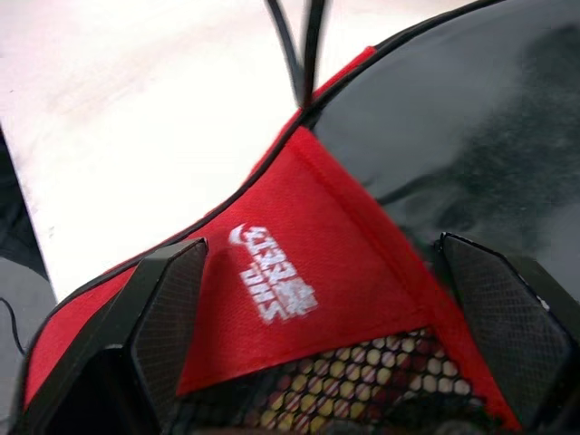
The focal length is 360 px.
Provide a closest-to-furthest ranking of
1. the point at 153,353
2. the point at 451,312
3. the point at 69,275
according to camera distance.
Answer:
the point at 153,353 → the point at 451,312 → the point at 69,275

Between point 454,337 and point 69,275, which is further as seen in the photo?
point 69,275

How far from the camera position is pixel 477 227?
3.99 inches

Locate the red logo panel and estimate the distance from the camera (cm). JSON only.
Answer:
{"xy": [291, 272], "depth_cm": 10.2}

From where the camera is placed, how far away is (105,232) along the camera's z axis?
15.3 cm

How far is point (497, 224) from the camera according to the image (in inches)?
3.94

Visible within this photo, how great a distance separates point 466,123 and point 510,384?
0.076m

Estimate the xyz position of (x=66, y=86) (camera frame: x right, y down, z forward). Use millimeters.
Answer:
(-135, -81, 218)

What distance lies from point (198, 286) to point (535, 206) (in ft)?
0.310

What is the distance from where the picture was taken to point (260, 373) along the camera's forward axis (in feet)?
0.311

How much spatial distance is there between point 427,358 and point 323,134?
0.251 ft

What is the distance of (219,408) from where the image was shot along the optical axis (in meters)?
0.096

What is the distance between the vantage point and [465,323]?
0.290ft

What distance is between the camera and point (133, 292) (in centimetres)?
6.9

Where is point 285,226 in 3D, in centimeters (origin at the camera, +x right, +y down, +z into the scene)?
(0.0, 0.3, 10.9)

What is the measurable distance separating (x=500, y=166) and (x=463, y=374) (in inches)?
2.38

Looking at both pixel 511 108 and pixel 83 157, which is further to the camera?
pixel 83 157

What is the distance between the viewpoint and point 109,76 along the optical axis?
0.213 meters
